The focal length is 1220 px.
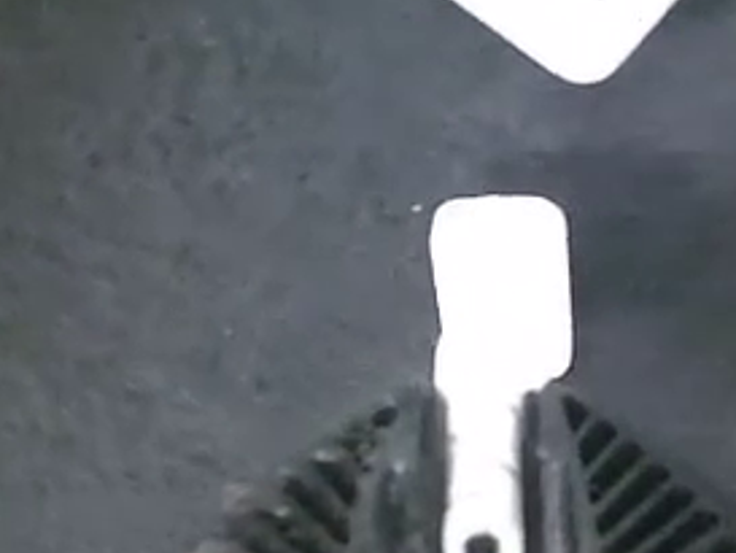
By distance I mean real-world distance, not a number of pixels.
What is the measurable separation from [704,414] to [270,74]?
72 mm

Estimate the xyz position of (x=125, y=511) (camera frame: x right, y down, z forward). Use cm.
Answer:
(-3.6, 3.5, 19.1)

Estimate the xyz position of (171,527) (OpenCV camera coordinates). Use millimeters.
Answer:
(-29, 38, 191)

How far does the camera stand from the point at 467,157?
148 mm

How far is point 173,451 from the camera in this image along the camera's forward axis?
18.3cm

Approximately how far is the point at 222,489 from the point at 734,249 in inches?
3.30

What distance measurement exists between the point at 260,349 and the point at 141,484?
3.3 cm

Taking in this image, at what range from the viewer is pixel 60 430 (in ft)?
0.606

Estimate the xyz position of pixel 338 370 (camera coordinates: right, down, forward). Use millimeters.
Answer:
(-4, 13, 169)

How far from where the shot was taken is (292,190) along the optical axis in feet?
0.510

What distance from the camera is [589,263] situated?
15.2cm

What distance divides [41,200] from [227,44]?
1.37 inches

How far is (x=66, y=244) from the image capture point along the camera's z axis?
6.56 inches

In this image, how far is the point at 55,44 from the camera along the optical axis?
15.1cm

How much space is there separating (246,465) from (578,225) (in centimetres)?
6.3

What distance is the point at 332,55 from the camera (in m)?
0.144

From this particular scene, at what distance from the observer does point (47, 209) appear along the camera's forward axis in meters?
0.164
